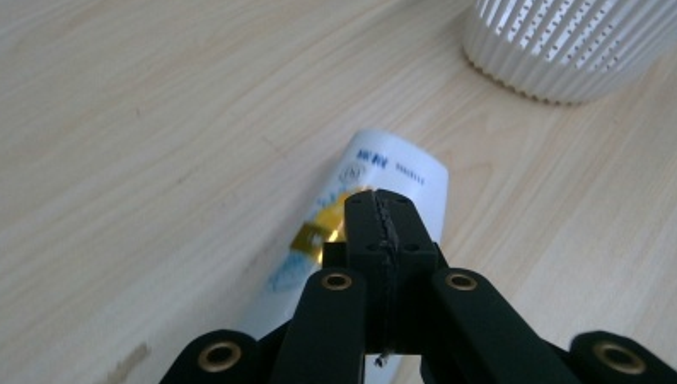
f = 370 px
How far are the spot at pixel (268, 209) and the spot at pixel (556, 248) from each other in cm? 14.7
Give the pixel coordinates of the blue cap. not in this picture
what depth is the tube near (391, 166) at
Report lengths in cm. 16.3
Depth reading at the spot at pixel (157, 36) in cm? 23.7
